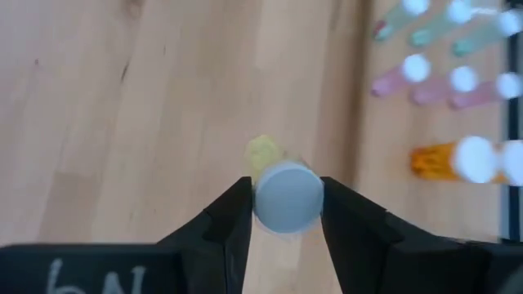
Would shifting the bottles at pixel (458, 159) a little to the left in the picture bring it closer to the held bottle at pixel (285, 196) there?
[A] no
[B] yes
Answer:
[B]
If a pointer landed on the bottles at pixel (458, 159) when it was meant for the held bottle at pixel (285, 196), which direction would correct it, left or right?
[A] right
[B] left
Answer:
[B]
